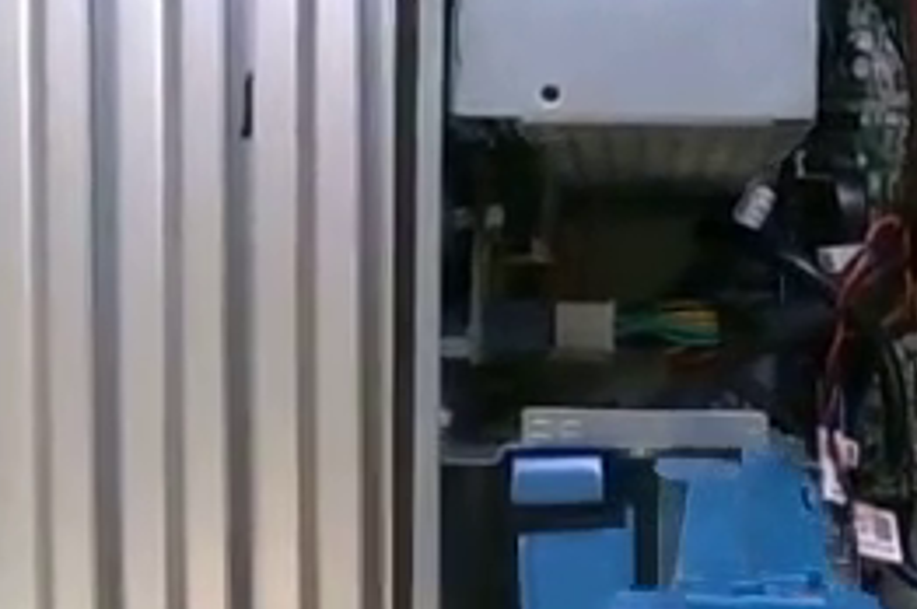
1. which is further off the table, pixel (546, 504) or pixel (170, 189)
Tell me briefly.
Pixel (546, 504) is higher.
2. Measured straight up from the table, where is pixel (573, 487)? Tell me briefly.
Its height is 6.0 inches.
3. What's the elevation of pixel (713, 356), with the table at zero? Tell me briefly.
It's 2.7 inches up.
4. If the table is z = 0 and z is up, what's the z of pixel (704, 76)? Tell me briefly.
Its height is 6.3 inches.
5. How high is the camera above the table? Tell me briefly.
The camera is at 15.7 inches.
